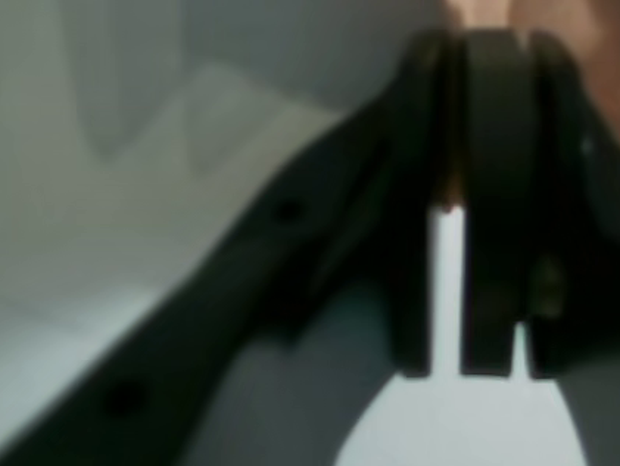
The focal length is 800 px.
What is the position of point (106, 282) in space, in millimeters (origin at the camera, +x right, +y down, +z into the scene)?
(-24, 6, 109)

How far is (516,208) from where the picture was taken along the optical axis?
0.09 m

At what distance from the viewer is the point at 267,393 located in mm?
76

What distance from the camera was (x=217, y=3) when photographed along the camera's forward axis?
10.2 cm

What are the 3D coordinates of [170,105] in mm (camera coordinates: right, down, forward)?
(-17, -16, 104)

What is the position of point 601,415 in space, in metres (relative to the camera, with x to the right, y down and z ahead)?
(0.033, 0.021, 0.088)

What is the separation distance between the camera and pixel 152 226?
0.11 m

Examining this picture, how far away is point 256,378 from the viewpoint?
0.07 meters

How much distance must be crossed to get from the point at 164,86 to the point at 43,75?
1.3 cm

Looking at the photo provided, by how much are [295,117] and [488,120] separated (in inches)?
1.13

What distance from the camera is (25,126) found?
3.95 inches

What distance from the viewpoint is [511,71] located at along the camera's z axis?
0.10m

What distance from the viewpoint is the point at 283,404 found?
0.08 m

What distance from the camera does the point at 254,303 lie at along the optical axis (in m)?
0.07
